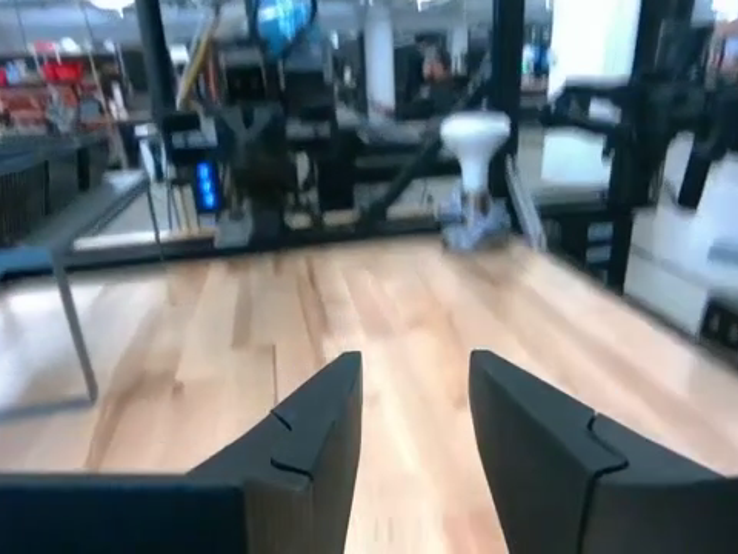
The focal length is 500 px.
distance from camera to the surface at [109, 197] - 51 cm
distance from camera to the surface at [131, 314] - 56 cm
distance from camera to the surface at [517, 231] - 75 cm
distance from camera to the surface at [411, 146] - 108 cm
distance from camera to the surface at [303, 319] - 53 cm
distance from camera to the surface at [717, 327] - 41 cm
